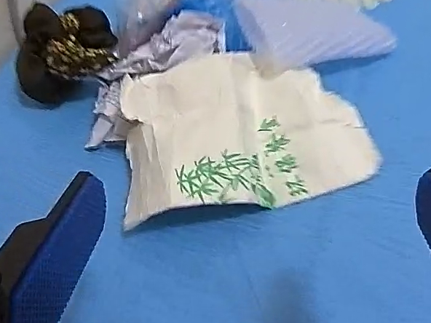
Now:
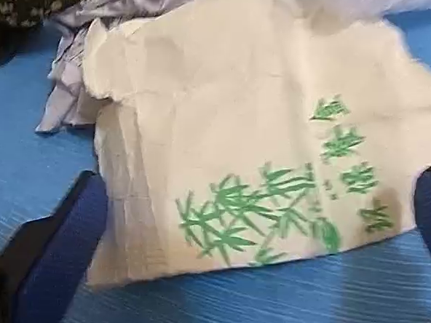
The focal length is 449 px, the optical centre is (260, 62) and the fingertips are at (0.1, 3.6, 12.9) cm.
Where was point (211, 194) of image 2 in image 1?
[194, 166]
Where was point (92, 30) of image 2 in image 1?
[124, 82]
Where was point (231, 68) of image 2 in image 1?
[207, 100]
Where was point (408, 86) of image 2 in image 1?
[319, 108]
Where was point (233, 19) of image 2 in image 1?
[208, 72]
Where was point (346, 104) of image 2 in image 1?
[279, 120]
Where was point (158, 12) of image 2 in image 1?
[164, 69]
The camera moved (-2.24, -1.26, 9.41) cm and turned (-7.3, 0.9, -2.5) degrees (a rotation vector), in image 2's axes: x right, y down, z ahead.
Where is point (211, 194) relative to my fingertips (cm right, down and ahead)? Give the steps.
In image 1: (194, 166)
Lens distortion: small
Without the rotation = (194, 166) rotated by (7.3, -0.9, 2.5) degrees = (185, 104)
Parallax in y = 104 - 194 = -90 px
Pixels from centre = 104 - 62 = 42 px
Depth = (focal length * move down - pixels from centre * move ahead) / parallax = (449 * (-1.26) - 42 * 9.41) / (-90) = (-565.74 - 395.22) / (-90) = -960.96 / (-90) = 10.7 cm
Right of the camera ≈ -1.2 cm
Down from the camera ≈ 3.3 cm
From the fingertips = (right, down, depth) - fingertips = (-1.2, 3.3, 10.7) - (0.1, 3.6, 12.9) = (-1.3, -0.3, -2.2) cm
Would the fingertips close on that exact spot? yes
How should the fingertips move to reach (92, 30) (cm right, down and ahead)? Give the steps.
In image 1: (124, 82)
Lens distortion: significant, but it mostly cancels in the depth
Without the rotation = (124, 82) rotated by (7.3, -0.9, 2.5) degrees = (116, 18)
Parallax in x = 116 - 92 = 24 px
Pixels from centre = 116 - 260 = -144 px
Depth = (focal length * move right - pixels from centre * move ahead) / parallax = (449 * (-2.24) - (-144) * 9.41) / 24 = (-1005.76 - (-1355.04)) / 24 = 349.28 / 24 = 14.6 cm
Right of the camera ≈ -5.8 cm
Down from the camera ≈ -1.1 cm
From the fingertips = (right, down, depth) - fingertips = (-5.8, -1.1, 14.6) - (0.1, 3.6, 12.9) = (-5.9, -4.7, 1.7) cm
Would the fingertips close on that exact spot? no
